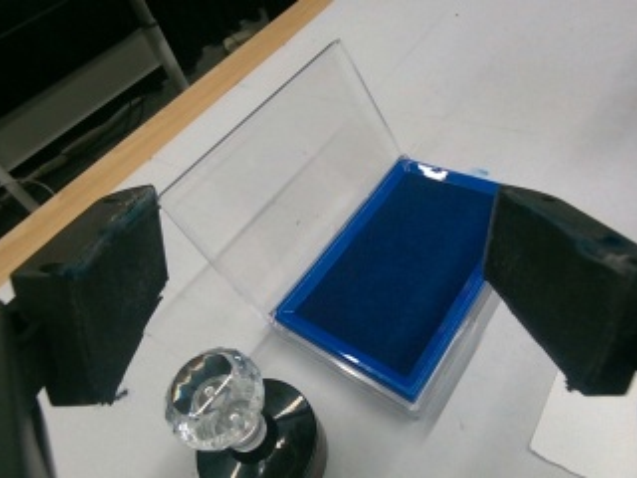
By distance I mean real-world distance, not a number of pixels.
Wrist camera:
Euclidean distance the spot at (337,261) to the spot at (323,220) = 4.1 centimetres
the stamp seen at (223,393) range from camera = 13.9 centimetres
estimated depth of the spot at (323,220) = 27.0 centimetres
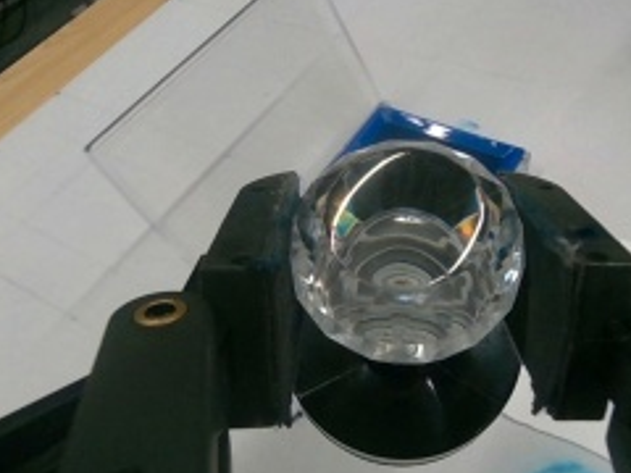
Euclidean distance the spot at (629,51) to the spot at (453,72) = 10.4 centimetres
the spot at (569,135) range from camera = 29.3 centimetres
estimated depth of the spot at (385,45) = 37.0 centimetres
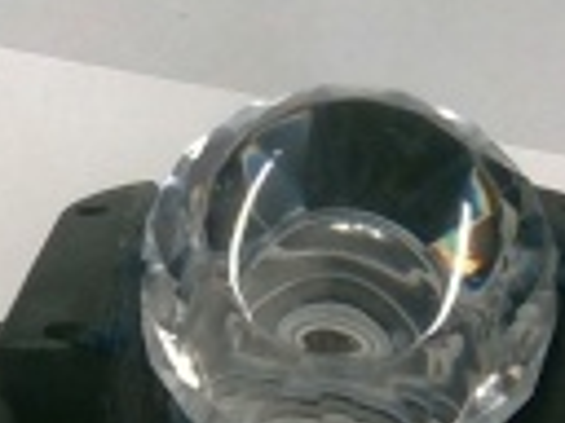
Euclidean distance the spot at (187,81) to the spot at (200,24) = 1.2 centimetres
the spot at (77,55) range from camera = 16.4 centimetres
estimated depth of the spot at (425,28) = 16.7 centimetres
